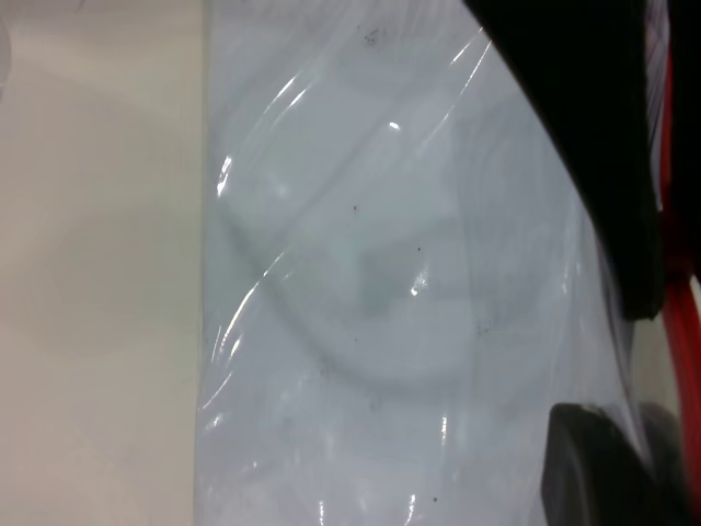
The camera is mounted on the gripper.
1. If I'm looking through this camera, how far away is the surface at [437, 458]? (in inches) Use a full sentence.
Along the camera's viewing axis, the surface at [437, 458] is 8.7 in out.
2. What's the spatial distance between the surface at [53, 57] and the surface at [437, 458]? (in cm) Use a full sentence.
Taking depth into account, the surface at [53, 57] and the surface at [437, 458] are 29.4 cm apart.
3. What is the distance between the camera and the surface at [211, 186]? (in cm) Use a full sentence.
Looking through the camera, the surface at [211, 186] is about 30.8 cm away.
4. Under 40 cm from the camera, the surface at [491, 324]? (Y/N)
Y.
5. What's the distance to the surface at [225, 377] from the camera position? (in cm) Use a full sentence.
The depth of the surface at [225, 377] is 27.3 cm.
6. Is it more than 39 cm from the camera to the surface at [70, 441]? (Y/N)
N.
